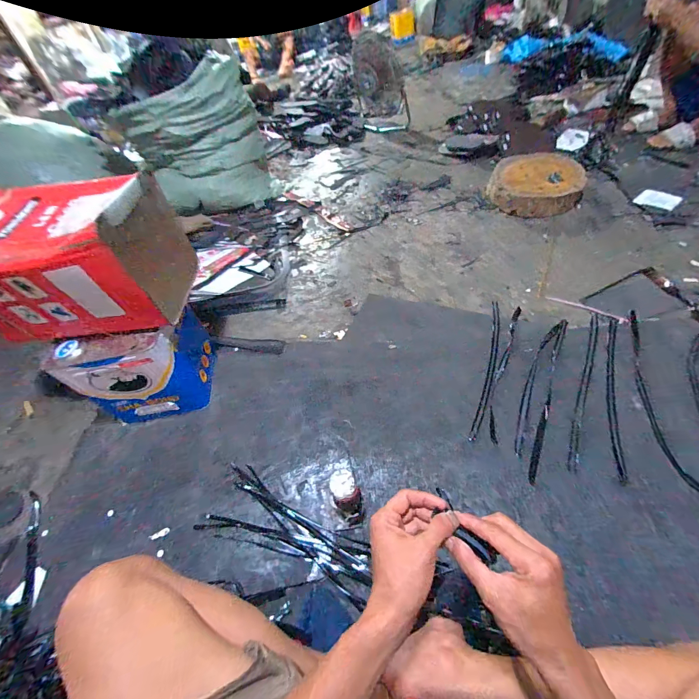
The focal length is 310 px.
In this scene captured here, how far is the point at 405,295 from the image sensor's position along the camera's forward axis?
106.2cm

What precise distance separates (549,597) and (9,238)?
35.82 inches

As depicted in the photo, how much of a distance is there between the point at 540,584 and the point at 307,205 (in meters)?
1.533

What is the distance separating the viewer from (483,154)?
1497 mm

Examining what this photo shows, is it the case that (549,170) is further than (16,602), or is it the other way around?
(549,170)

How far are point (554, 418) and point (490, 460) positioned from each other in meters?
0.182

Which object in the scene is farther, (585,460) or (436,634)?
(585,460)

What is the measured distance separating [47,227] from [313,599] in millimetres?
826

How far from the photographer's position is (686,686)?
1.121ft

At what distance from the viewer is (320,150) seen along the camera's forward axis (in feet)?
6.173

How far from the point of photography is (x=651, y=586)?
0.522 m

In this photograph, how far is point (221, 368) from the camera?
871 millimetres

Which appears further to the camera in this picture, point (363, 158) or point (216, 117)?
point (363, 158)

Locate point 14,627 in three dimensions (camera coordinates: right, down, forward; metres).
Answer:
(-0.613, 0.510, 0.571)

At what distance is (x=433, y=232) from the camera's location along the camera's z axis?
4.125ft

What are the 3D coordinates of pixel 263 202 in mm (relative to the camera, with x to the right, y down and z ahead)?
(-411, -703, 1489)

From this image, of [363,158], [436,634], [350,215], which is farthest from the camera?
[363,158]

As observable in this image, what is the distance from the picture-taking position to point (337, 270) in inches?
46.65

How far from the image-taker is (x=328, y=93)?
7.470 ft

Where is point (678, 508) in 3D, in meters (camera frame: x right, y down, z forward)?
(0.608, 0.293, 0.575)

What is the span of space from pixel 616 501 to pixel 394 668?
517 millimetres

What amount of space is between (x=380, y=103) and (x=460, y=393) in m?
2.240

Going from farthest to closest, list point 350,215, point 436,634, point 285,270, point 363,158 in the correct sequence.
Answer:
point 363,158
point 350,215
point 285,270
point 436,634
